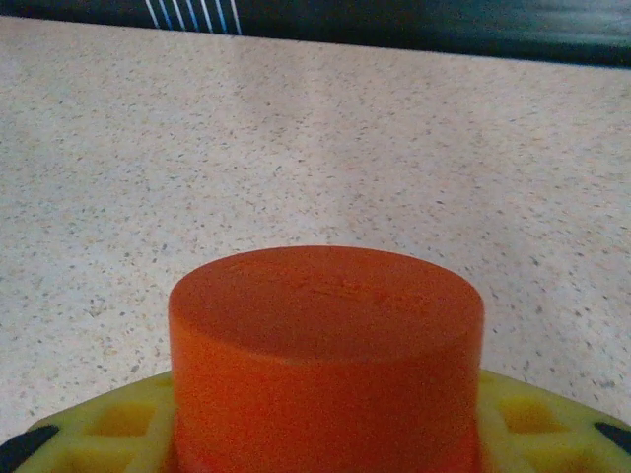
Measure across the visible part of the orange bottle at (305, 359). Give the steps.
Physical size ≈ 4.6 cm
Opposite edges: (172, 359), (479, 359)
Size in the image = 479 - 172 = 307 px
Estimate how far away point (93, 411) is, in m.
0.063
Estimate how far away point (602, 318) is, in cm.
21.4
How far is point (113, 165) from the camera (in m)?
0.323
